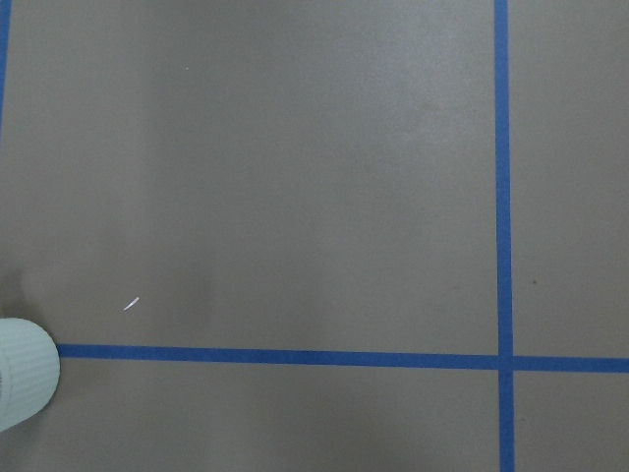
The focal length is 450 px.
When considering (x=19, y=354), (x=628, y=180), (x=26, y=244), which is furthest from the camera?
(x=26, y=244)

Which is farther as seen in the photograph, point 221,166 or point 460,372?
point 221,166

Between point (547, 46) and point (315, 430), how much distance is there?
330mm

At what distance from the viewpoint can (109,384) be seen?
1.110 ft

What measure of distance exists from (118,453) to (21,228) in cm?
18.8

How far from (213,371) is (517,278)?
0.230 m

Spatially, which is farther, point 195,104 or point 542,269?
point 195,104

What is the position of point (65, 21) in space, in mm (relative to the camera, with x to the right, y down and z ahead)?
(-202, -173, 367)

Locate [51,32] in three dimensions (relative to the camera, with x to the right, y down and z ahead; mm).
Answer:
(-214, -164, 366)

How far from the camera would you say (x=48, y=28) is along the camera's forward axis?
36.7 centimetres

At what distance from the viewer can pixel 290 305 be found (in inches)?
13.16

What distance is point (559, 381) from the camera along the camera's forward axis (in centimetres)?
31.6

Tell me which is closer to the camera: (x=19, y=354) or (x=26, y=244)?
(x=19, y=354)

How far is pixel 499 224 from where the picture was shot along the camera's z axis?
1.078 ft

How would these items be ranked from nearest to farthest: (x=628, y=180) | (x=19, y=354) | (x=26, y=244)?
1. (x=19, y=354)
2. (x=628, y=180)
3. (x=26, y=244)

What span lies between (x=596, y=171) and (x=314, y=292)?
22.2 centimetres

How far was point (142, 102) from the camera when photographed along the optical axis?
1.167 feet

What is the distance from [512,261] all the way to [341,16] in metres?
0.225

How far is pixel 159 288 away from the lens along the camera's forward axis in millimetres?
342

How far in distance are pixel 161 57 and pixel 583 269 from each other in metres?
0.355

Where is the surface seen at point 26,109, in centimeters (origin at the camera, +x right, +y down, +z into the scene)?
(-23.1, -10.0, 36.2)

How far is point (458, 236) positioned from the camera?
1.083ft

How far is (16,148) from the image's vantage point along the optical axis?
1.180ft
